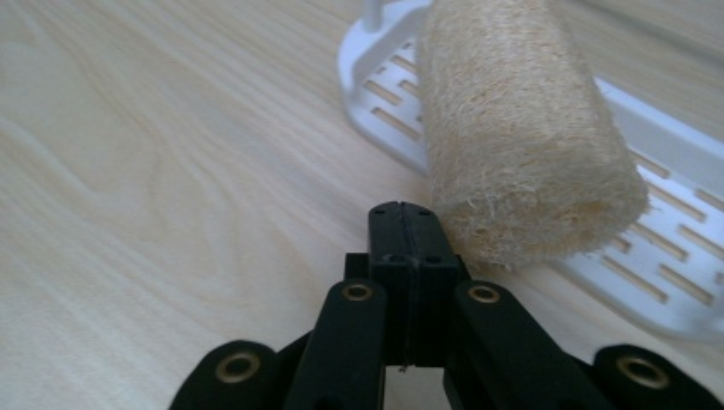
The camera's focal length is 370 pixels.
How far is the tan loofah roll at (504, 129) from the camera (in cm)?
9.2
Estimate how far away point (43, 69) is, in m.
0.157
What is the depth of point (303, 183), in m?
0.134
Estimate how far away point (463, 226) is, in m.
0.086
